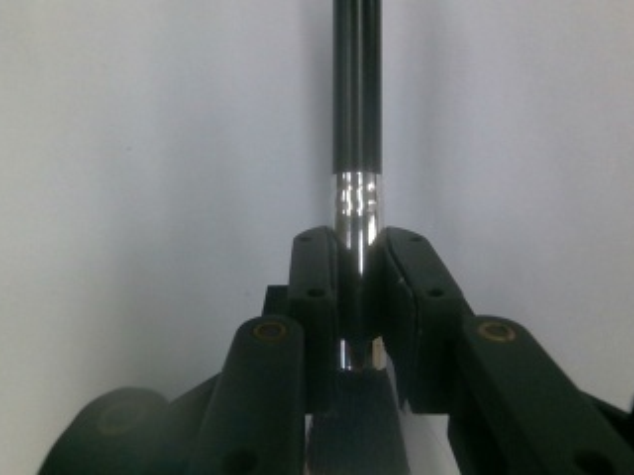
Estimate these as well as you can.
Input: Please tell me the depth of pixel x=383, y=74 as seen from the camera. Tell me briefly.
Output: Approximately 5.7 inches.
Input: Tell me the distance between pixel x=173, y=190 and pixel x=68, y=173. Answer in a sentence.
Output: The distance is about 1.5 inches.
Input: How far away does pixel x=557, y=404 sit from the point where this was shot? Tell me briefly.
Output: Maybe 2.1 inches.
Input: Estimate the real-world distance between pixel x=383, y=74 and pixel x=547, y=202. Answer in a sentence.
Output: The distance is about 2.6 inches.
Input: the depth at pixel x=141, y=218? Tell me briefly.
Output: About 5.6 inches from the camera.
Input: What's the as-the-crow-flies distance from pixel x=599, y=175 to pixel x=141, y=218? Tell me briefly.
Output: ~5.8 inches
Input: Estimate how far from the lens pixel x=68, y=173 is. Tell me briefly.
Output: Approximately 5.8 inches.
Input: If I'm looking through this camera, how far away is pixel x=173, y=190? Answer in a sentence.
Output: That's 5.6 inches.
